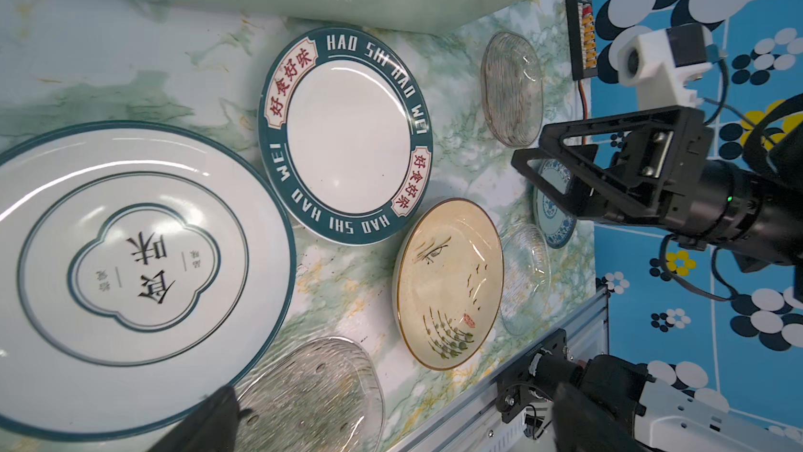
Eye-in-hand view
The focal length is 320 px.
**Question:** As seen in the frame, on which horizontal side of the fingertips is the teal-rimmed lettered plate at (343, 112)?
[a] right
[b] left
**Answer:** b

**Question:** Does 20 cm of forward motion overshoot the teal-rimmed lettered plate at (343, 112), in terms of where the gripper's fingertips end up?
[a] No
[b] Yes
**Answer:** a

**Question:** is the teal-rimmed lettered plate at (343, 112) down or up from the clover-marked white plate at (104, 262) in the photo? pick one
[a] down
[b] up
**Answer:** b

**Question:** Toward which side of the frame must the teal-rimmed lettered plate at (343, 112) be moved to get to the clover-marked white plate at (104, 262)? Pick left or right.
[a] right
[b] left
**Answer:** b

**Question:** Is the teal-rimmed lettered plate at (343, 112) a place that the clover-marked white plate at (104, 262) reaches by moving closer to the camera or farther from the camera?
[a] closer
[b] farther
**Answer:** b

